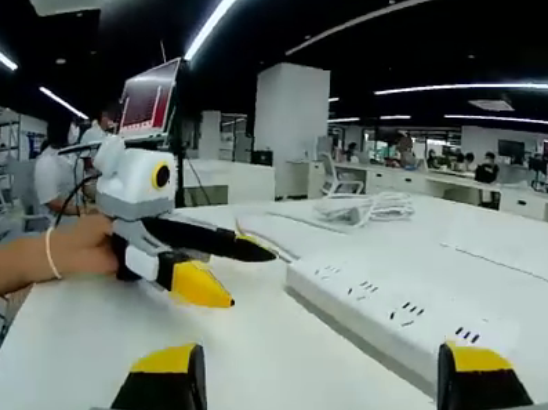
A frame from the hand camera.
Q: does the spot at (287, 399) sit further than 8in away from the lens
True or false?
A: false
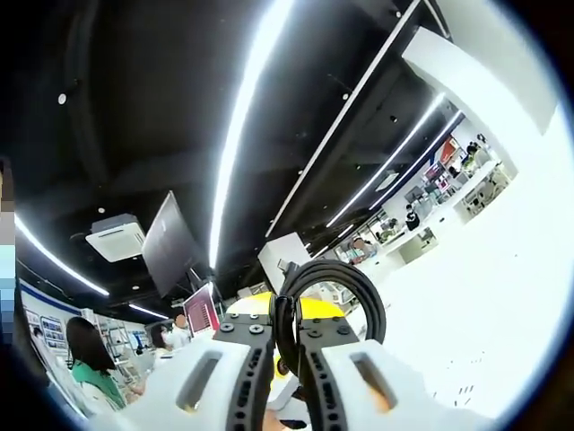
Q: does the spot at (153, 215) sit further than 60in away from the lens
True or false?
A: true
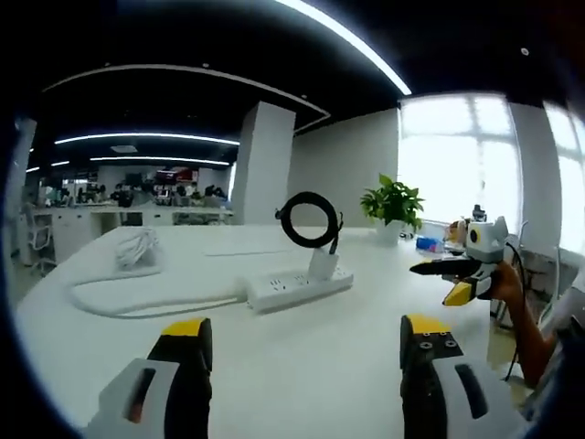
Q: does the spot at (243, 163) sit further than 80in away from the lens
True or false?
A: true
